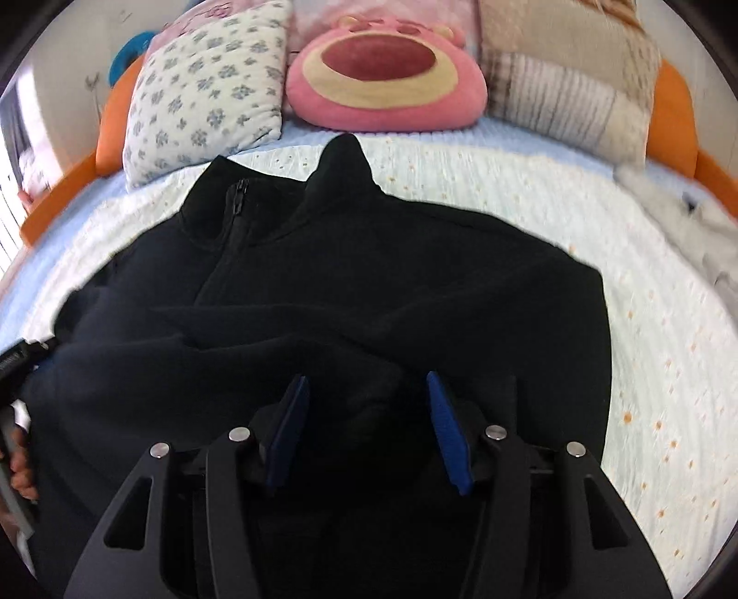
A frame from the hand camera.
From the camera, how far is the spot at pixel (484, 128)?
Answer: 39.4 cm.
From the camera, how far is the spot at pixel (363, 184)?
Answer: 19.8 cm.
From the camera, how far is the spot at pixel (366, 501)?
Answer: 10.1 cm.
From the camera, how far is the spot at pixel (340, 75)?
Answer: 32.4 cm.
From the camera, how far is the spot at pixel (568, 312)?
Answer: 12.5 cm.
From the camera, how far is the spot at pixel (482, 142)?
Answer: 35.1 cm.
